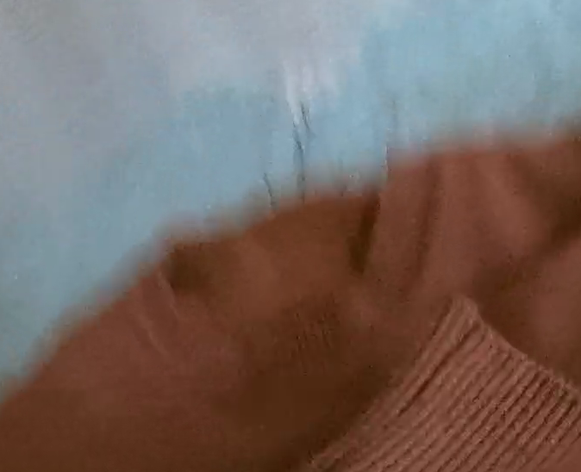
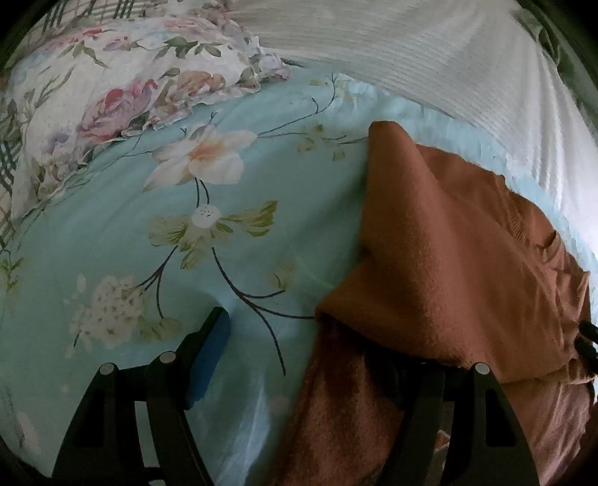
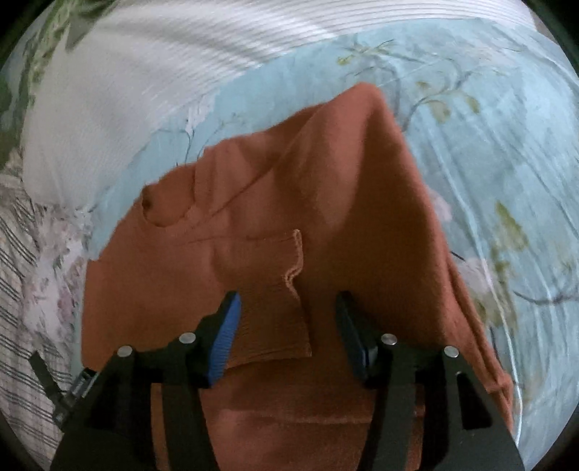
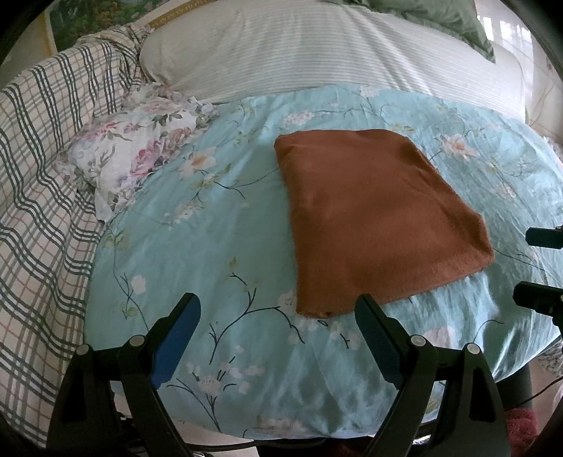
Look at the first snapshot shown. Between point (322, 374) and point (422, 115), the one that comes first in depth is point (322, 374).
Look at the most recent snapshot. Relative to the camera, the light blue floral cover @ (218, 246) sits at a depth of 0.279 meters.
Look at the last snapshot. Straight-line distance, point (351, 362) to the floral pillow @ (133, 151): 0.558 meters.
